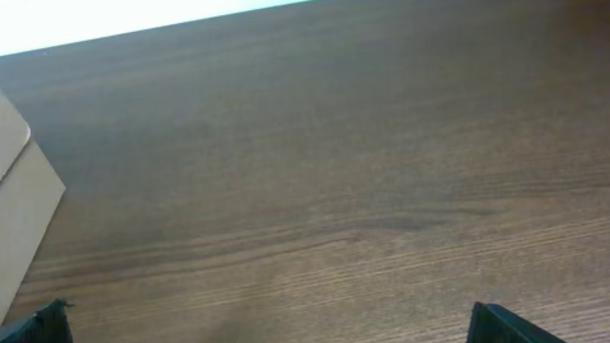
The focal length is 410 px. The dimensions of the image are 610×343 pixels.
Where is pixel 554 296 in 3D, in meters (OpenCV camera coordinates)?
(0.143, 0.072, 0.247)

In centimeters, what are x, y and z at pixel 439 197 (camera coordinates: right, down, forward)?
(9.7, 1.9, 30.7)

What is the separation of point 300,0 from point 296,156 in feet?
1.111

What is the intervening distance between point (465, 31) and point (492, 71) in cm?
9.3

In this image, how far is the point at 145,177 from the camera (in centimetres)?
33.9

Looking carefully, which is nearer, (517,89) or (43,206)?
(43,206)

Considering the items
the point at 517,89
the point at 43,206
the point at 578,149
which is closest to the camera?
the point at 43,206

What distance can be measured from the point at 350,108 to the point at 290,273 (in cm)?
18.7

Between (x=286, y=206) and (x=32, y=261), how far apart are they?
189 mm

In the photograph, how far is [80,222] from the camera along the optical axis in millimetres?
306

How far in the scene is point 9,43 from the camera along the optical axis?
20.97 inches

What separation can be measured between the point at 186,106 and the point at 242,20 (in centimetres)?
20.5

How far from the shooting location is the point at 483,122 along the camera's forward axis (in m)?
0.368

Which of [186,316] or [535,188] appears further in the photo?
[535,188]

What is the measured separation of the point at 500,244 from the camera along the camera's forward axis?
27.5cm

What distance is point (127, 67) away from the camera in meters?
0.486

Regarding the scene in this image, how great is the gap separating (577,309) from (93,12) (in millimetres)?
603

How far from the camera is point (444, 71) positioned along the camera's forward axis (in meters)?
0.431

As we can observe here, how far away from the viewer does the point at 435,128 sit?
36.4 centimetres

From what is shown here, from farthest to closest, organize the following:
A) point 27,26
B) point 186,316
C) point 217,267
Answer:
point 27,26 > point 217,267 > point 186,316

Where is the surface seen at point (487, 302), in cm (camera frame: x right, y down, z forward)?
(10.5, 7.6, 24.6)

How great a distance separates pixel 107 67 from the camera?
0.489 m

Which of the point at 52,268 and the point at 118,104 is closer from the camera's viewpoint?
the point at 52,268
